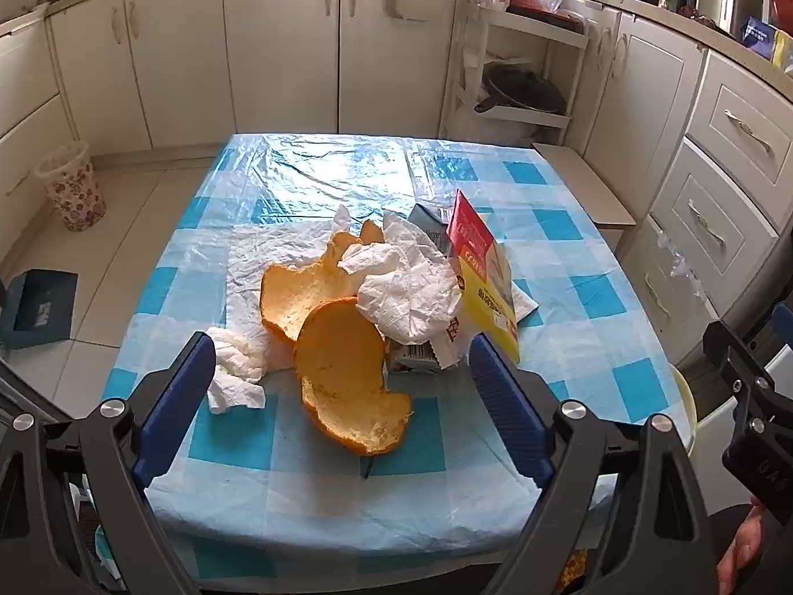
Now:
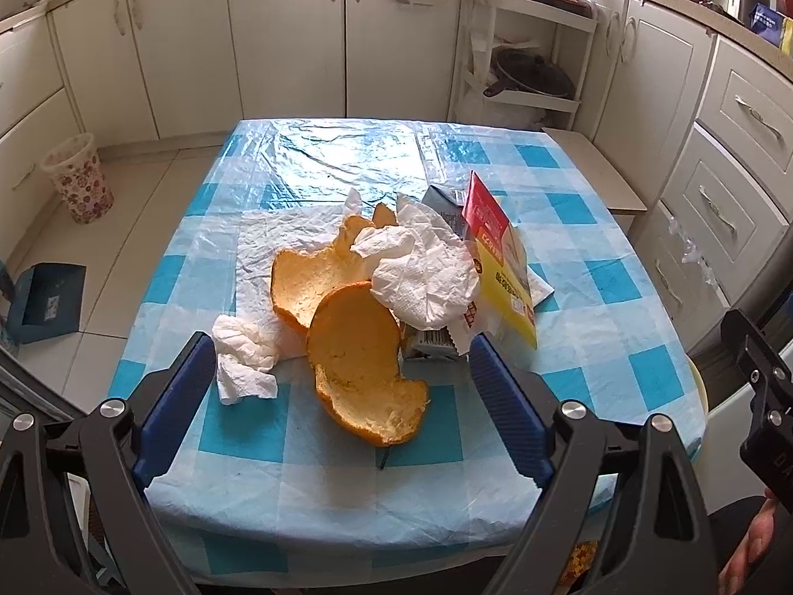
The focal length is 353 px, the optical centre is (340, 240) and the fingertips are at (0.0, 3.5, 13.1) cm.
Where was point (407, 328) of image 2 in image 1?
[391, 342]
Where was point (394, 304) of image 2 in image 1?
[378, 319]
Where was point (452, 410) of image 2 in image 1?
[435, 422]
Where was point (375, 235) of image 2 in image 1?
[362, 251]
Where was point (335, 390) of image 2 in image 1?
[321, 401]
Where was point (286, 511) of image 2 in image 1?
[273, 517]
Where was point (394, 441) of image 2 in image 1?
[378, 451]
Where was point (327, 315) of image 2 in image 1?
[314, 329]
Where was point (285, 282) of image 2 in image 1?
[274, 295]
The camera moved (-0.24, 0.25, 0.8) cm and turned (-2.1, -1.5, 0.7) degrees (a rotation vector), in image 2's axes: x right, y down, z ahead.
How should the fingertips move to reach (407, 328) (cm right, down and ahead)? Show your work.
Same point in image 1: (391, 342)
Lens distortion: small
Corrected for the turn = (391, 342) rotated by (2.1, 1.5, -0.7) degrees = (401, 328)
Shift in x = 401 - 407 = -6 px, too small to triangulate
Depth by eye ≈ 21.7 cm
Right of the camera ≈ 4.2 cm
Down from the camera ≈ 5.6 cm
From the fingertips = (right, down, depth) - fingertips = (4.2, 5.6, 21.7) - (0.0, 3.5, 13.1) = (4.2, 2.1, 8.6) cm
Would the fingertips close on that exact spot? no
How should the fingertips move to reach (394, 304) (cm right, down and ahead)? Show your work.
Same point in image 1: (378, 319)
Lens distortion: small
Corrected for the turn = (378, 319) rotated by (2.1, 1.5, -0.7) degrees = (388, 305)
Shift in x = 388 - 394 = -6 px, too small to triangulate
Depth by eye ≈ 20.2 cm
Right of the camera = (x - centre x) * depth / focal length = (394 - 340) * 20.2 / 353 = 3.1 cm
Down from the camera = (y - centre y) * depth / focal length = (304 - 240) * 20.2 / 353 = 3.7 cm
From the fingertips = (right, down, depth) - fingertips = (3.1, 3.7, 20.2) - (0.0, 3.5, 13.1) = (3.1, 0.2, 7.1) cm
Would the fingertips close on that exact spot? no
